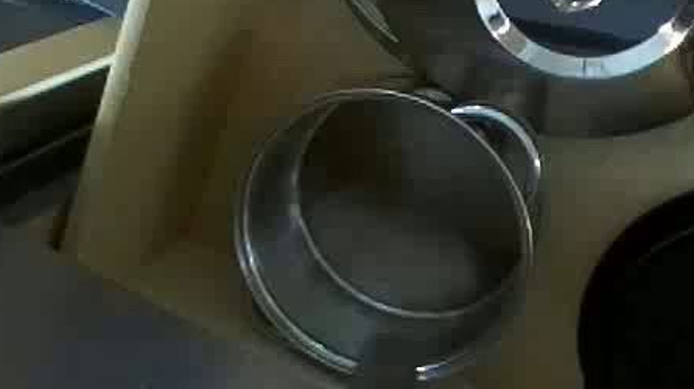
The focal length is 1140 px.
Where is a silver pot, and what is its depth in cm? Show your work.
Location: (386, 201)
Endpoints: (239, 209), (530, 257)
Span in pixels = sqrt((530 - 239)^2 + (257 - 209)^2) = 295 px
True span: about 21.8 cm
Distance from the camera = focal length * true span / span in pixels = 1140 * 21.8 / 295 = 84.2 cm
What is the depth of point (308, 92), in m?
0.864
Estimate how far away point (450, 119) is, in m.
0.771
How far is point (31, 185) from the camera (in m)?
0.724
